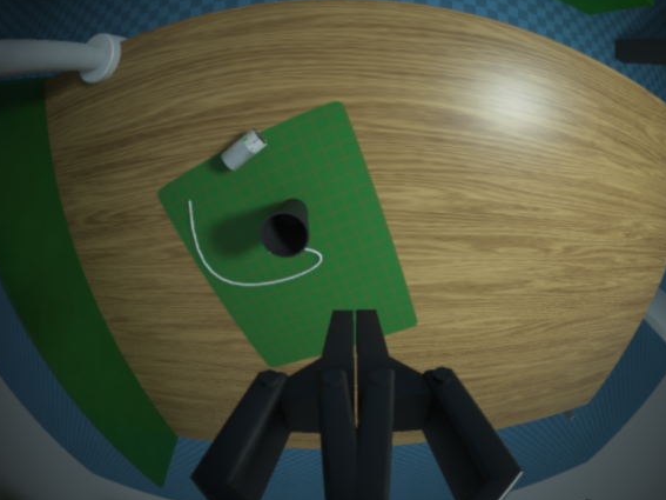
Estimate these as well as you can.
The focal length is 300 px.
How much farther forward along the approach axis is the cup at [287, 230] than the fingertips? Use a full sentence. Answer: Measured along the approach axis, the fingertips are short of the cup at [287, 230] by 350 millimeters.
How much farther forward along the approach axis is the battery at [243, 150] than the fingertips? Use a full sentence. Answer: Measured along the approach axis, the fingertips are short of the battery at [243, 150] by 332 millimeters.
How much farther forward along the approach axis is point [431, 214] than the fingertips? Use a full sentence. Answer: Measured along the approach axis, the fingertips are short of point [431, 214] by 386 millimeters.
How much farther forward along the approach axis is point [333, 64] than the fingertips? Use a full sentence. Answer: Measured along the approach axis, the fingertips are short of point [333, 64] by 366 millimeters.
How much farther forward along the approach axis is point [342, 8] than the fingertips? Use a full sentence. Answer: Measured along the approach axis, the fingertips are short of point [342, 8] by 363 millimeters.
To line the hand up with the battery at [243, 150], how far left or right, and how far up or down? Use a full sentence. Answer: To face the battery at [243, 150] head-on, the hand should translate 151 millimeters left and 44 millimeters up.
is the cup at [287, 230] left of the jaws
(yes/no) Answer: yes
